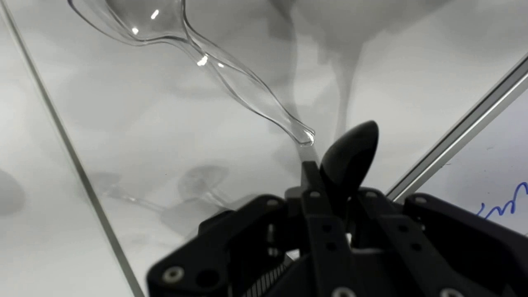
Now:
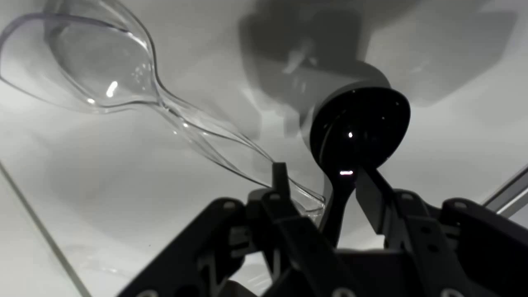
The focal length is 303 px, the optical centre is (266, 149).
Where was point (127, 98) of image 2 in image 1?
[159, 33]
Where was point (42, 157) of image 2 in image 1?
[79, 84]
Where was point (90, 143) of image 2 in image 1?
[122, 73]
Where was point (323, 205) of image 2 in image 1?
[312, 138]
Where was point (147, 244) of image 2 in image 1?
[162, 171]
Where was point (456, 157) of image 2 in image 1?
[421, 98]
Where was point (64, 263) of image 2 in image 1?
[86, 188]
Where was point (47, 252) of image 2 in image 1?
[72, 177]
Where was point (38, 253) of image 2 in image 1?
[64, 178]
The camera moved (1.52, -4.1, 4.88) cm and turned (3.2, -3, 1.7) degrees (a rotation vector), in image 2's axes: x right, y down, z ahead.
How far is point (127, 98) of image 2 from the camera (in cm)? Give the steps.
Same point in image 1: (159, 33)
Lens distortion: small
With the camera's turn undone = (159, 33) rotated by (-3.2, 3, -1.7) degrees = (175, 57)
Parallax in x = 175 - 127 = 48 px
Pixels from centre = 175 - 266 = -91 px
Depth = (focal length × move right - pixels from centre × move ahead) / parallax = (303 × 1.52 - (-91) × 4.88) / 48 = (460.56 - (-444.08)) / 48 = 904.64 / 48 = 18.8 cm
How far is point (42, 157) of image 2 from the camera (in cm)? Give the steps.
Same point in image 1: (79, 84)
Lens distortion: small
With the camera's turn undone = (79, 84) rotated by (-3.2, 3, -1.7) degrees = (100, 108)
Parallax in x = 100 - 42 = 58 px
Pixels from centre = 100 - 266 = -166 px
Depth = (focal length × move right - pixels from centre × move ahead) / parallax = (303 × 1.52 - (-166) × 4.88) / 58 = (460.56 - (-810.08)) / 58 = 1270.64 / 58 = 21.9 cm
